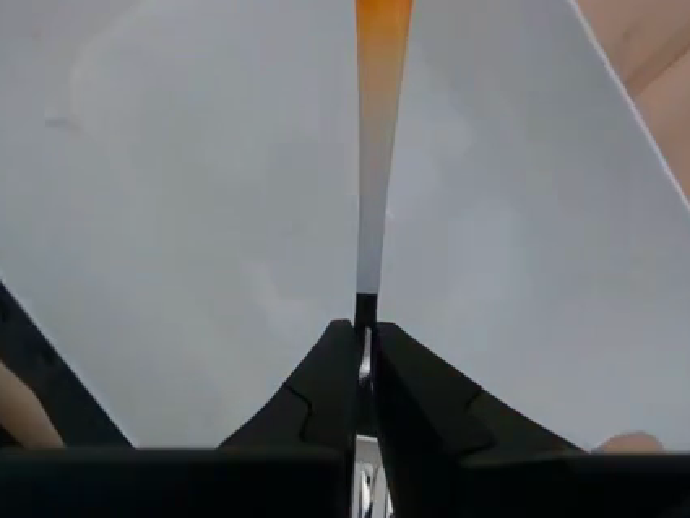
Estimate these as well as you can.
Between point (445,380) and point (241,158), the nearer to the camera turns out to be point (445,380).
Along the camera's viewing axis, point (224,336) is 18.7 cm out.
The straight-line distance between point (445,380) and point (241,158) is 12.3 cm.
Relative to the camera, point (666,28) sits at a depth of 18.5 cm.
Point (640,190) appears at a camera distance of 19.4 cm.
Point (666,28) lies at a distance from point (640,190) of about 5.6 cm.
